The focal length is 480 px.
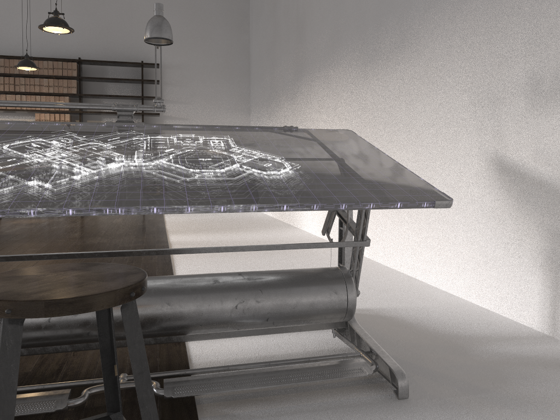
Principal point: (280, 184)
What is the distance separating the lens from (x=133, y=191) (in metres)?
1.40

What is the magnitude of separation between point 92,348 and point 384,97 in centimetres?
268

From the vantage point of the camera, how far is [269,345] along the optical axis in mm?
1986

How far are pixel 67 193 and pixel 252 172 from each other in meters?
0.58

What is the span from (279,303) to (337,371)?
284mm

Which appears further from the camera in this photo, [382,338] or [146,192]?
[382,338]

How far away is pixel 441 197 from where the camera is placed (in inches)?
61.6

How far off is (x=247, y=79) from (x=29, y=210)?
25.2ft

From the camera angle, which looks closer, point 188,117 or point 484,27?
point 484,27

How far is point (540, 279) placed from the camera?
216 cm

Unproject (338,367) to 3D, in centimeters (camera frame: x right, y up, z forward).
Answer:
(19, -59, 157)

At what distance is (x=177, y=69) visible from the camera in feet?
27.4

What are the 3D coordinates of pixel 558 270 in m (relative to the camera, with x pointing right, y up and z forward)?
(1.18, -0.37, 2.06)

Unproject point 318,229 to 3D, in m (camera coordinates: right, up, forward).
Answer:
(0.40, -0.47, 5.11)

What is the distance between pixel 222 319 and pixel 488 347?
3.70ft

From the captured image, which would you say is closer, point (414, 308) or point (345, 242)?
point (345, 242)

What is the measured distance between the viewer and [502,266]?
2.39 metres

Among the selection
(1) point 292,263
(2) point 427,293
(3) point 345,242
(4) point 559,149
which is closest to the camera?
(3) point 345,242

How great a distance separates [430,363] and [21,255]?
145 cm

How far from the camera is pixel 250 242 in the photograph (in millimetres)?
4696

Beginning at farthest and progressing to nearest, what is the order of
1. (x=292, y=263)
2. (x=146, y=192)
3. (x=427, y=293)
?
(x=292, y=263) → (x=427, y=293) → (x=146, y=192)

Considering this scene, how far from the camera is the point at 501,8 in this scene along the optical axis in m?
2.38

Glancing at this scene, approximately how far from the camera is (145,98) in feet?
26.5
